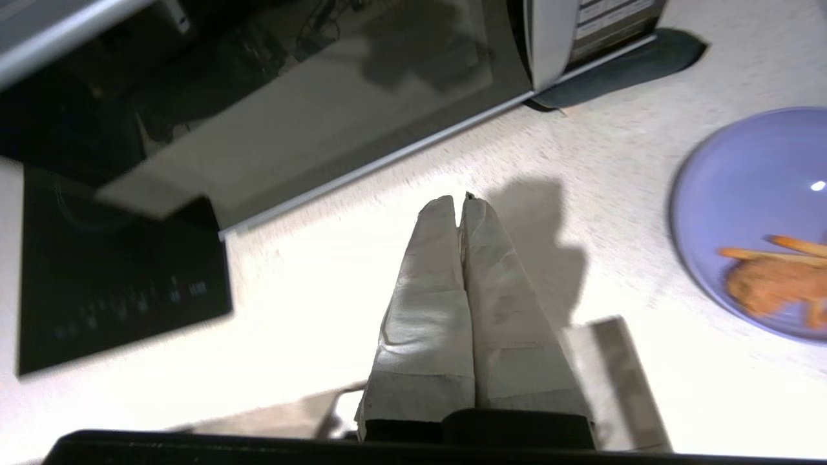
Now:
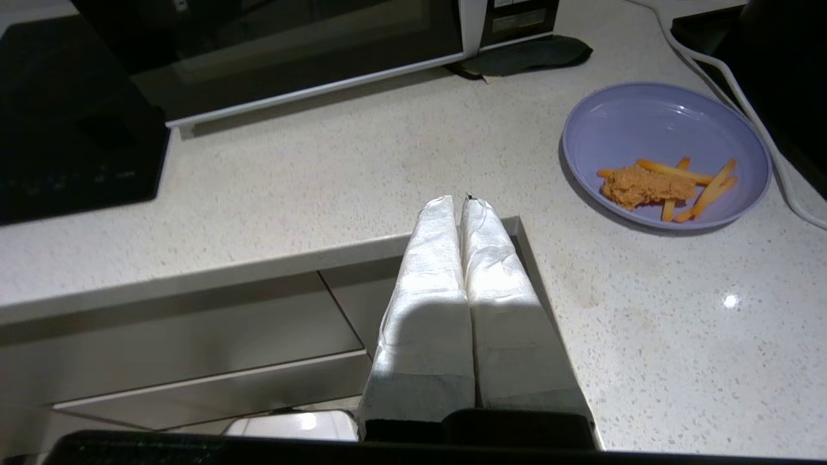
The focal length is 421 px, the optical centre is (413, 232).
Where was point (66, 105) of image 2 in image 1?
[113, 200]
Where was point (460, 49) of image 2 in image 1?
[530, 88]
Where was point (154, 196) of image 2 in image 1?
[231, 310]
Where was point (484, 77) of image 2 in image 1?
[562, 109]
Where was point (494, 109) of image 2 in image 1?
[579, 159]
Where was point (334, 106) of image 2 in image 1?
[387, 171]
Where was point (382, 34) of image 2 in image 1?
[431, 100]
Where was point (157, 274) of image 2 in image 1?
[263, 400]
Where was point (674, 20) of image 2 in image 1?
out of view
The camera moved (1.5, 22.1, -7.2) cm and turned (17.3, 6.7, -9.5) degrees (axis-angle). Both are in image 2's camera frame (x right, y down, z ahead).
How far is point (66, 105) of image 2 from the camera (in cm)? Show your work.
Same point in image 1: (113, 200)
Lens distortion: small
With the camera's turn undone = (113, 200) rotated by (-17.3, -6.7, 9.5) degrees = (30, 272)
Parallax in y = 272 - 105 = 167 px
Pixels from centre = 272 - 232 = 40 px
Depth = (focal length × move down - pixels from centre × move ahead) / parallax = (421 × 22.1 - 40 × (-7.2)) / 167 = (9304.1 - (-288)) / 167 = 9592.1 / 167 = 57.4 cm
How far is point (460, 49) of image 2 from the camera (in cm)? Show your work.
Same point in image 1: (530, 88)
Lens distortion: small
With the camera's turn undone = (530, 88) rotated by (-17.3, -6.7, 9.5) degrees = (484, 237)
Parallax in y = 237 - 49 = 188 px
Pixels from centre = 237 - 232 = 5 px
Depth = (focal length × move down - pixels from centre × move ahead) / parallax = (421 × 22.1 - 5 × (-7.2)) / 188 = (9304.1 - (-36)) / 188 = 9340.1 / 188 = 49.7 cm
